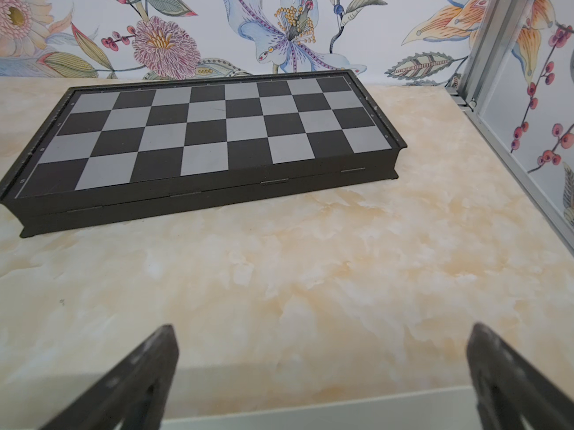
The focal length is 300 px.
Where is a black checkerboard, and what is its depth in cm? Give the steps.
Location: (148, 134)
Opposite edges: (39, 146), (366, 104)
Apparent size = sqrt((366 - 39)^2 + (146 - 104)^2) = 330 px
True size ≈ 29.7 cm
Depth = focal length * true size / apparent size = 300 * 29.7 / 330 = 27.0 cm
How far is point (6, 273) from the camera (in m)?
0.21
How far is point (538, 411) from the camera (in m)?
0.07
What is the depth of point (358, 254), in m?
0.23
